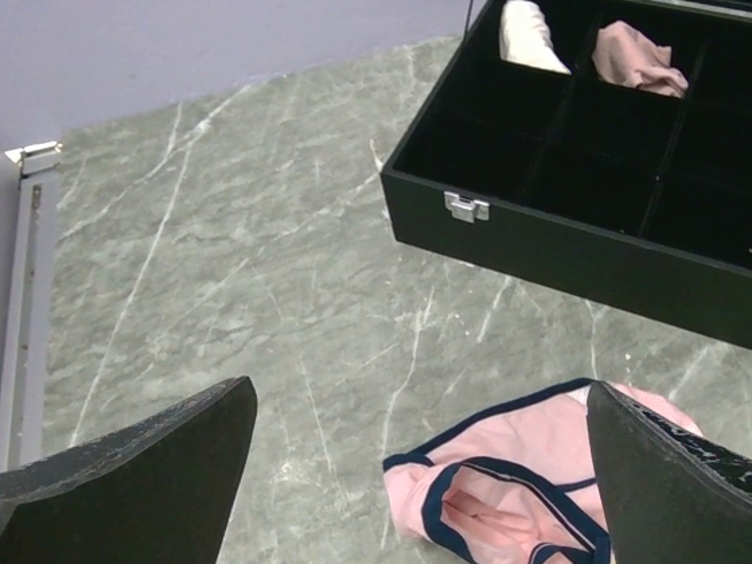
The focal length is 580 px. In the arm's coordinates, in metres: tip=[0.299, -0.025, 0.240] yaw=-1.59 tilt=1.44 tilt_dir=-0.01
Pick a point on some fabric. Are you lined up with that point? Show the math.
Fabric: pixel (631, 61)
Where the gripper would land if lowered straight down: (457, 536)
Gap right in the picture ≈ 0.142 m
Gap up in the picture ≈ 0.358 m
Picture right, in the arm's axes = (cos(yaw), sin(yaw)) = (cos(-1.59), sin(-1.59)) = (-0.019, -1.000)
Picture up, in the arm's axes = (-sin(yaw), cos(yaw)) = (1.000, -0.019)
Move = gap right · picture right + gap up · picture up = 0.142 · (-0.019, -1.000) + 0.358 · (1.000, -0.019) = (0.355, -0.149) m
Goal = tip + move = (0.299, -0.025) + (0.355, -0.149) = (0.654, -0.174) m
Distance to move = √(0.355² + (-0.149)²) = 0.385 m
Lined up (within 0.02 m)? 0.385 ≥ 0.02, so no
